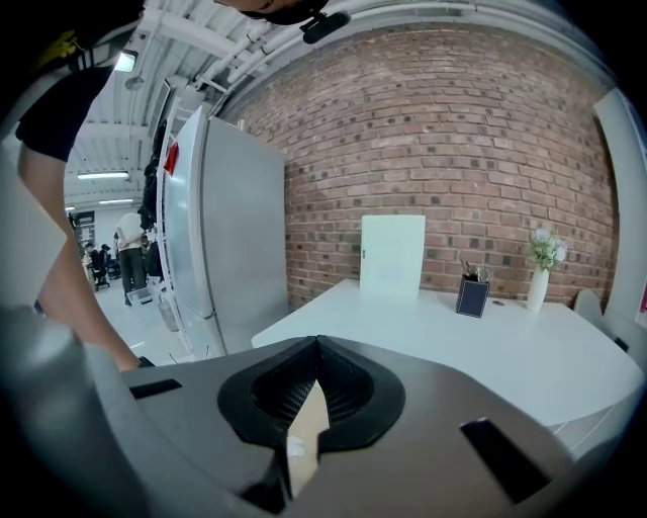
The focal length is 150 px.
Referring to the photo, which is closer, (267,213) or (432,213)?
(432,213)

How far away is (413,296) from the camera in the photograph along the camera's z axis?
1.839 feet

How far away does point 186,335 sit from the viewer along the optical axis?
2.591 ft

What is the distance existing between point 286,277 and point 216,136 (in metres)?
0.831

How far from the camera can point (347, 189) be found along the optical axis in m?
0.747

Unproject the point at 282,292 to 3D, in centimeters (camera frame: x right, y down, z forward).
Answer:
(-25.8, 20.9, 94.9)

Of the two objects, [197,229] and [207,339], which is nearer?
[197,229]

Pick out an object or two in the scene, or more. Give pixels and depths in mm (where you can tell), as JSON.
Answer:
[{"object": "white panel", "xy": [394, 255], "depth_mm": 573}, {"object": "dark pen holder", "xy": [472, 296]}, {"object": "vase", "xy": [538, 286]}, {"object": "desk", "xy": [455, 343], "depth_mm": 296}]

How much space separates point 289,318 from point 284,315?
580mm

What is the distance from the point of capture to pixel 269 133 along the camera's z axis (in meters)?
0.927

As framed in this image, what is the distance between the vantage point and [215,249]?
0.541 metres

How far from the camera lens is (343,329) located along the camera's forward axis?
409 mm

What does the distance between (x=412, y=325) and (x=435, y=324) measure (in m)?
0.073

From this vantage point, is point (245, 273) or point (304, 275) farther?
point (304, 275)

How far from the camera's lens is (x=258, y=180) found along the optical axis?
2.252 feet

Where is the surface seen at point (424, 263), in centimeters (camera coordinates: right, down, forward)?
(45.8, 1.7, 62.9)

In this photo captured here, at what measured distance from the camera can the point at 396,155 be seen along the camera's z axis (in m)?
0.600

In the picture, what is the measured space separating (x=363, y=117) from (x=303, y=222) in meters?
0.673
